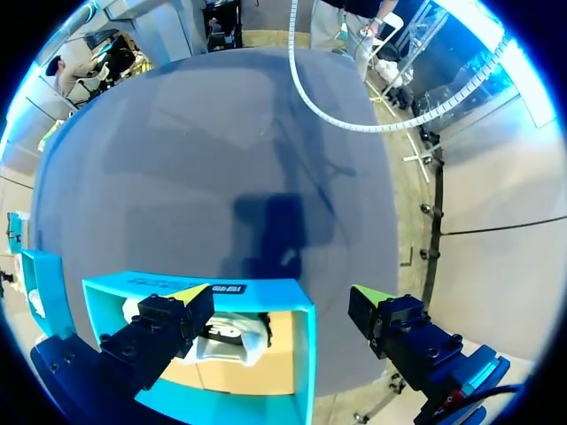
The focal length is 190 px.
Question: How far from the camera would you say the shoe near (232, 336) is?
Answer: 0.255 meters

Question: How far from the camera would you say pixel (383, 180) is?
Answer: 0.367 meters

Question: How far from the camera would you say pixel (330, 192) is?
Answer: 0.353 meters

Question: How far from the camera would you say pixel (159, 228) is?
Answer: 0.318 meters

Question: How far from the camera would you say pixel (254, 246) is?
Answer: 0.329 meters

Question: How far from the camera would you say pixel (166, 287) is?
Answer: 0.228 meters

